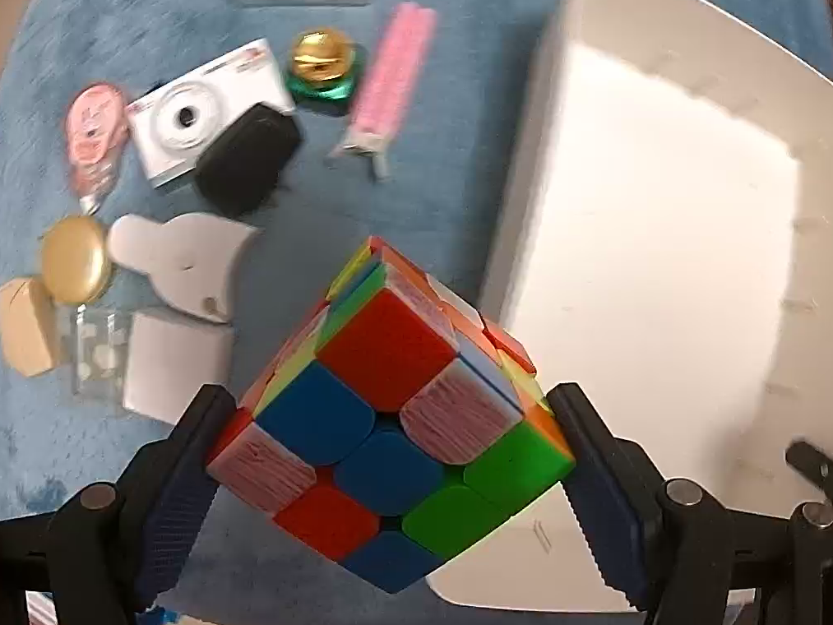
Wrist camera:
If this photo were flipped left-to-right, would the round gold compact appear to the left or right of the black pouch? Right.
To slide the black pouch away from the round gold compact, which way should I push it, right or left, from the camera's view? Right.
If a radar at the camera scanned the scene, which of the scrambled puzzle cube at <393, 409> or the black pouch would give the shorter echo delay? The scrambled puzzle cube.
